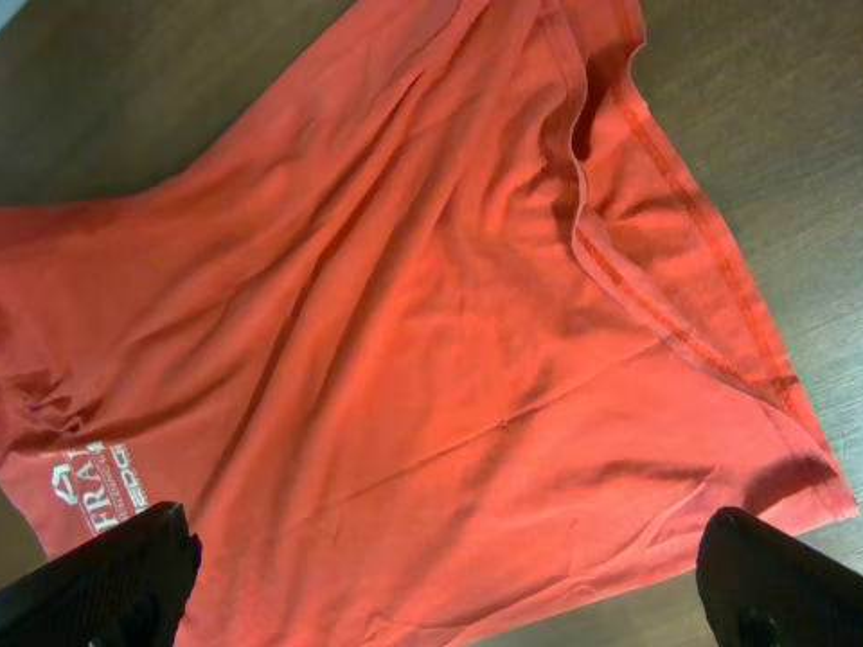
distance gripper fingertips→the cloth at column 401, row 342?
32.5 cm
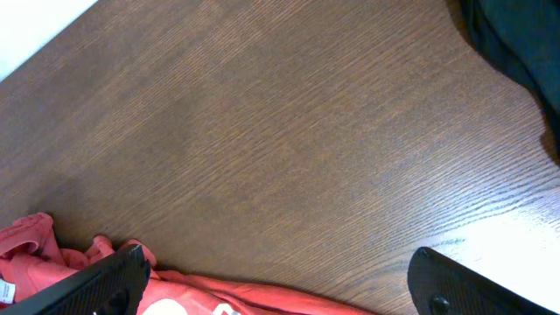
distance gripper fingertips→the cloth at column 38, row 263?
31.7 cm
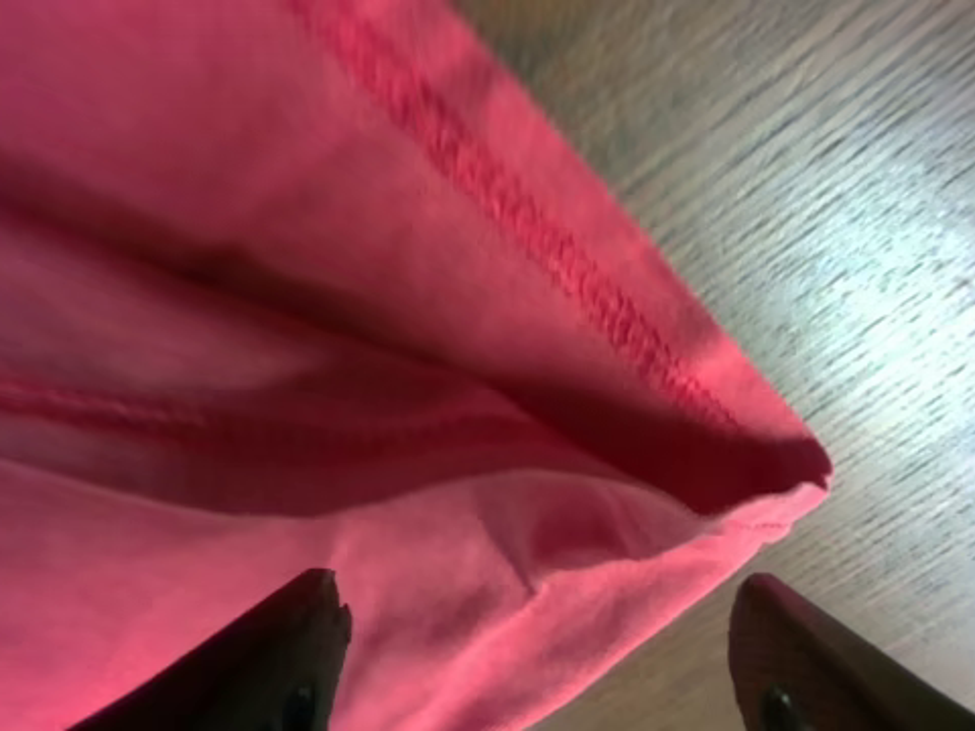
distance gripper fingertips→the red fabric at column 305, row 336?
5.1 cm
